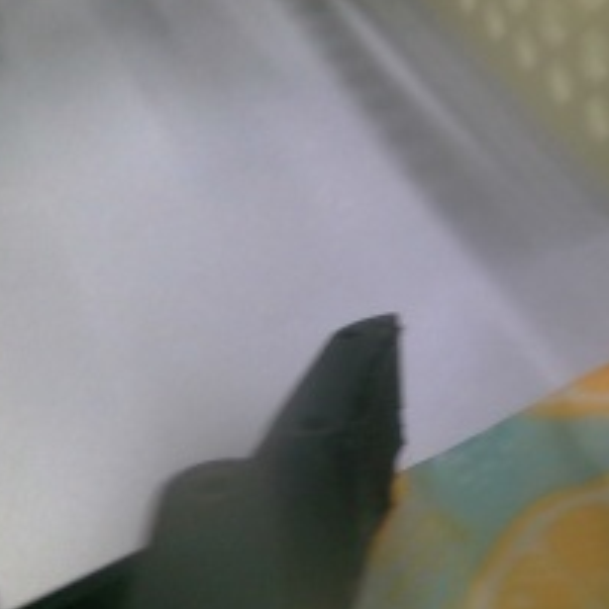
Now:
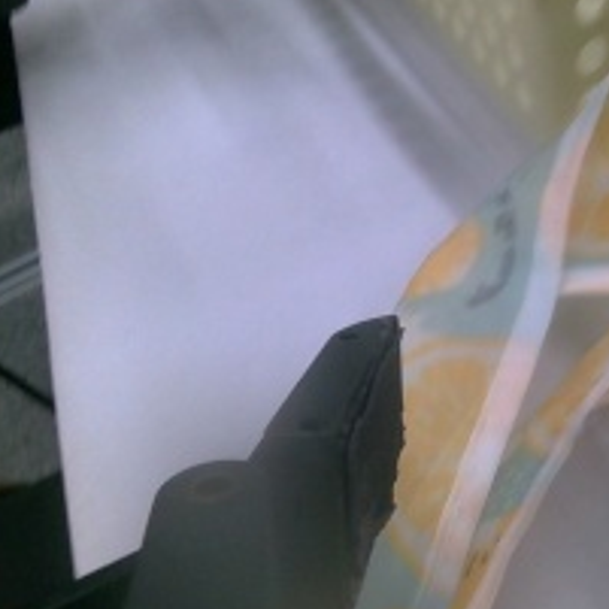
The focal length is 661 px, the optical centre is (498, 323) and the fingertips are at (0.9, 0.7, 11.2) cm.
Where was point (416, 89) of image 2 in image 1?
[431, 105]
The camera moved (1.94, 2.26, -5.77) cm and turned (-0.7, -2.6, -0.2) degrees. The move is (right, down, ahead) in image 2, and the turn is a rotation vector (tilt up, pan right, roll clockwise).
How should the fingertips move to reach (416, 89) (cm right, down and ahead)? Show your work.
In image 1: (431, 105)
Lens distortion: small
Corrected for the turn = (431, 105) rotated by (0.7, 2.6, 0.2) degrees = (462, 97)
Shift in x = 462 − 416 = 46 px
Pixels from centre = 462 − 498 = -36 px
Depth = (focal length × move right − pixels from centre × move ahead) / shift = (661 × 1.94 − (-36) × (-5.77)) / 46 = (1282.34 − 207.72) / 46 = 1074.62 / 46 = 23.4 cm
Right of the camera = (x − centre x) × depth / focal length = (416 − 498) × 23.4 / 661 = -2.9 cm
Down from the camera = (y − centre y) × depth / focal length = (89 − 323) × 23.4 / 661 = -8.3 cm
Offset = (right, down, depth) − fingertips = (-2.9, -8.3, 23.4) − (0.9, 0.7, 11.2) = (-3.8, -9.0, 12.2) cm
Is that point where the fingertips would close? no
